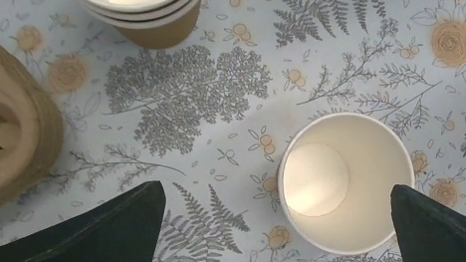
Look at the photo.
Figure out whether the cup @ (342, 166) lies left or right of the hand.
right
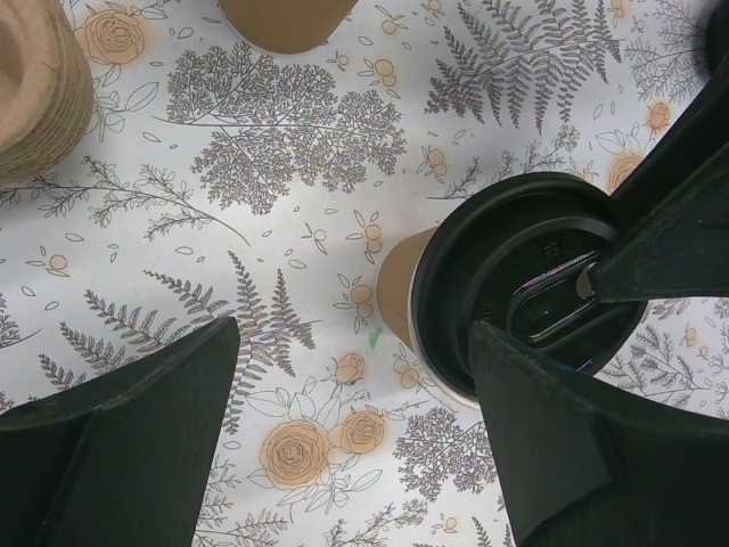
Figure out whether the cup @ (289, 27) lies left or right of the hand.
left
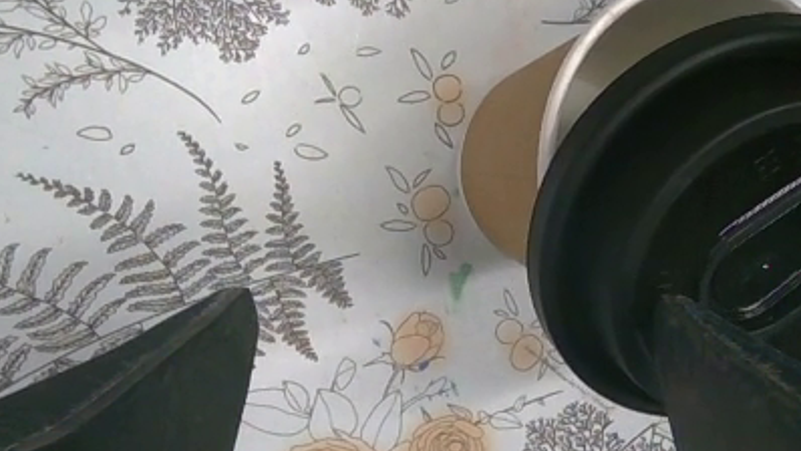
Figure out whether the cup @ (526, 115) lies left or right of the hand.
right
